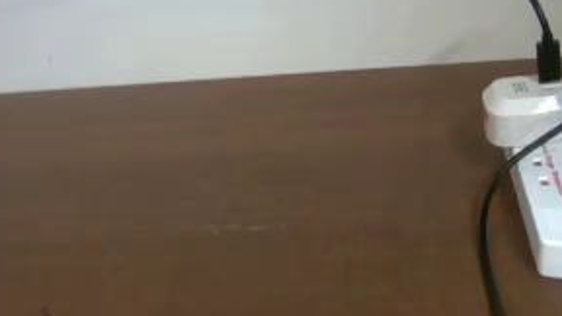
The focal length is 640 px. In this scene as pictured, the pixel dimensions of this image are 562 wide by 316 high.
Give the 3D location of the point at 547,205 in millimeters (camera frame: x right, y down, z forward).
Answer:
(153, 28, 347)

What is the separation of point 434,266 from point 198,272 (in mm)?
141

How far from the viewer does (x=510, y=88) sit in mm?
410

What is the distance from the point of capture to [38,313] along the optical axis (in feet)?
1.278

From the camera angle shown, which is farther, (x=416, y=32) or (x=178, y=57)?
(x=178, y=57)

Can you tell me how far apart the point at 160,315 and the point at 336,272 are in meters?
0.100

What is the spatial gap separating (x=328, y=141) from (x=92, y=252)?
18.9cm

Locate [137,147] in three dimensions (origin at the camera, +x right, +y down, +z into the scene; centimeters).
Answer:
(-11.6, -0.9, 54.8)

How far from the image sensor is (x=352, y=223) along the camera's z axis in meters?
0.408

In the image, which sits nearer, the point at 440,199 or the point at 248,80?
the point at 440,199

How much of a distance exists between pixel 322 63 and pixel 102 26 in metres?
0.216

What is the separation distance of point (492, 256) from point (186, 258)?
0.187m

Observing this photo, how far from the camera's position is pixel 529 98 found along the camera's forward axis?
1.303 ft

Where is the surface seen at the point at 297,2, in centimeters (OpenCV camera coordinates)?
(1.7, -14.6, 59.4)

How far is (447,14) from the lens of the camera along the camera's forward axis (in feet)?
1.878

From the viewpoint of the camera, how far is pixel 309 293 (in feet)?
1.180

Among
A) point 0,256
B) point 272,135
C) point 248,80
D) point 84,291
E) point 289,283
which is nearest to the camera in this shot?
point 289,283

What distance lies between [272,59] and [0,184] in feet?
0.847

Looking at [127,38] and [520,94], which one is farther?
[127,38]

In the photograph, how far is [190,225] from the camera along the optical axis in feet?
1.437

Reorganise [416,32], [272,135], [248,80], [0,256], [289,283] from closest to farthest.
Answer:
1. [289,283]
2. [0,256]
3. [272,135]
4. [416,32]
5. [248,80]

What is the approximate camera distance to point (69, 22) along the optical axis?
644mm

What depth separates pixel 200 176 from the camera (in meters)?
0.489
